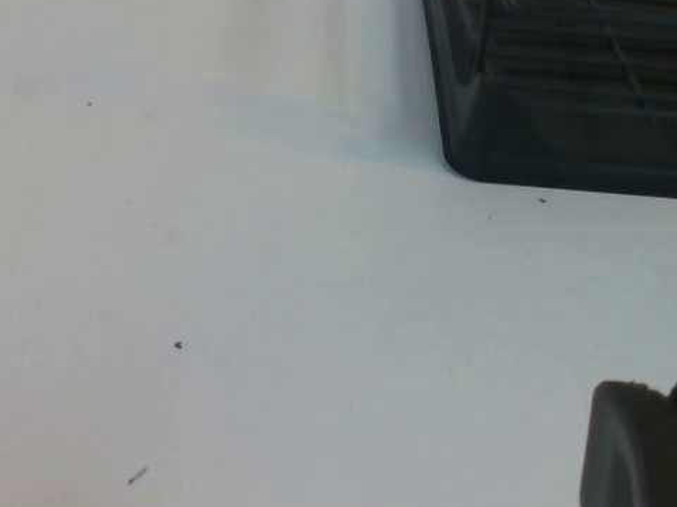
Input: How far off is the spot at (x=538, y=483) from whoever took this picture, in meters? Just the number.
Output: 0.269
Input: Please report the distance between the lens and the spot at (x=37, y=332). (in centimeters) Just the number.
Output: 30.9
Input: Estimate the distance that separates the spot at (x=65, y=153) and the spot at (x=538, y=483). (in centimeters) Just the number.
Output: 24.5
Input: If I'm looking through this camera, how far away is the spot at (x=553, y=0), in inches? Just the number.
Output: 18.8
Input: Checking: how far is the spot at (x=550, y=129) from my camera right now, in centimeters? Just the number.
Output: 36.4
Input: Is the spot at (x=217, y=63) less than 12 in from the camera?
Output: No.
